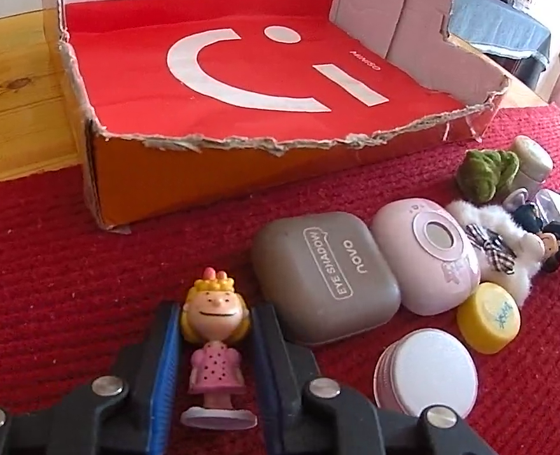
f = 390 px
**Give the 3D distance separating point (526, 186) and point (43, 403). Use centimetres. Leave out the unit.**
28.2

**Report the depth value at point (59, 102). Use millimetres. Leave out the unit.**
194

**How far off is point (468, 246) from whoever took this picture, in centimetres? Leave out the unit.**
15.0

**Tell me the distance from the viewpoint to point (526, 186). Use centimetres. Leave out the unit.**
22.4

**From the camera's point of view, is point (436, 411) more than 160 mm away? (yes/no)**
No.

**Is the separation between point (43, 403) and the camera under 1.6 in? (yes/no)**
No.

